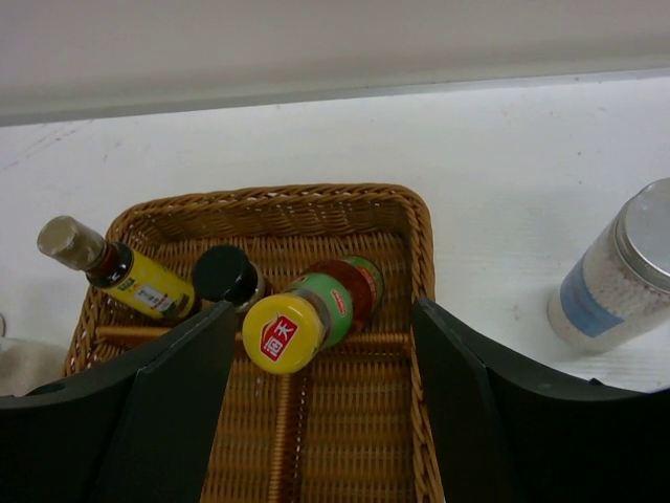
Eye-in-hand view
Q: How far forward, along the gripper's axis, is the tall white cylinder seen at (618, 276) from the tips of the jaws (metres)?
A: Looks like 0.045 m.
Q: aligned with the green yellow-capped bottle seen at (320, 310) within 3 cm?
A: nope
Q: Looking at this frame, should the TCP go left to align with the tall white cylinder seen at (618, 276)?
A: nope
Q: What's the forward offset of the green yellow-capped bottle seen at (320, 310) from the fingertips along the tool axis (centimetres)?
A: The green yellow-capped bottle seen at (320, 310): 3.9 cm.
